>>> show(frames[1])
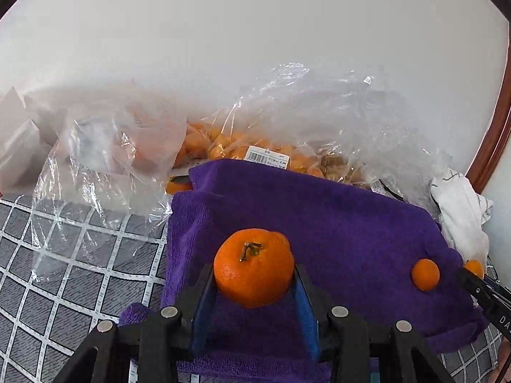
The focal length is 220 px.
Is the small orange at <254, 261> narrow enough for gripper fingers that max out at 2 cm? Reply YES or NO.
NO
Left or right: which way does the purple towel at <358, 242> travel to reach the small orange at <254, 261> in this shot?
left
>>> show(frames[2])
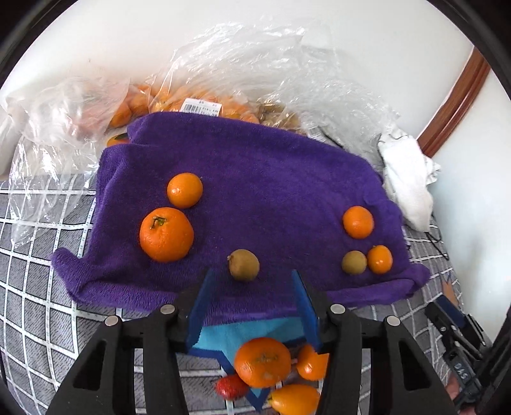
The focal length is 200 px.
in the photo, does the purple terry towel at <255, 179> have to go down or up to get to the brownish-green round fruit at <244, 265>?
down
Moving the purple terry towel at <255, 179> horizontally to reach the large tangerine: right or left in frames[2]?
left
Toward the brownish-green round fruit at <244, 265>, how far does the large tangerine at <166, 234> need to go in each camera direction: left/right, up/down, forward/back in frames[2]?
right: 5.3 cm, down: 2.4 cm, forward: 2.0 cm
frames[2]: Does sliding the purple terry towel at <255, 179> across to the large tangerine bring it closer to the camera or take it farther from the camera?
closer
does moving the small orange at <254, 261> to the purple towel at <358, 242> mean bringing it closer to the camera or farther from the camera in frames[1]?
farther
